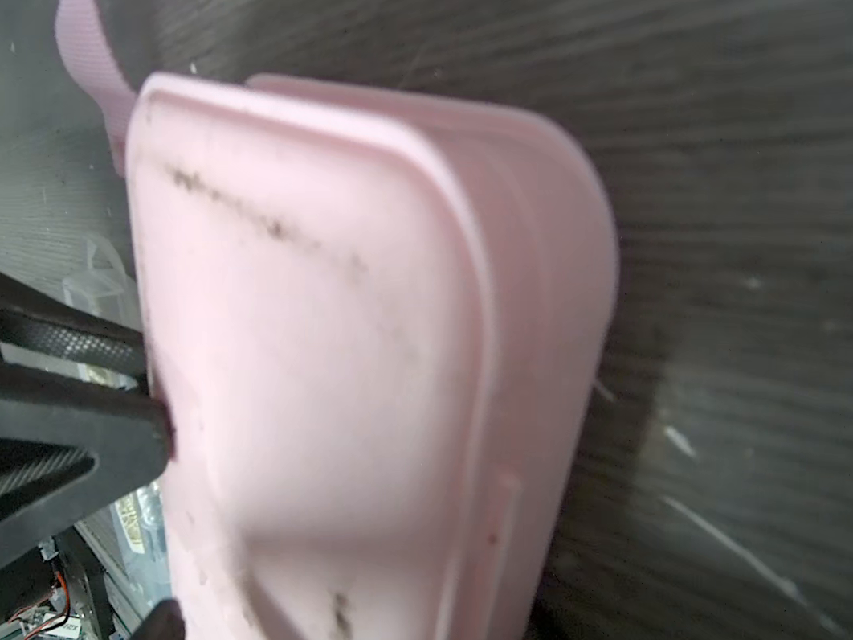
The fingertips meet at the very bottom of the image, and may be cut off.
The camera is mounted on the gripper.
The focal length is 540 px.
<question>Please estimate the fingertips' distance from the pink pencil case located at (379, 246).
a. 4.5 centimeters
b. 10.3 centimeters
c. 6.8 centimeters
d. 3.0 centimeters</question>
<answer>c</answer>
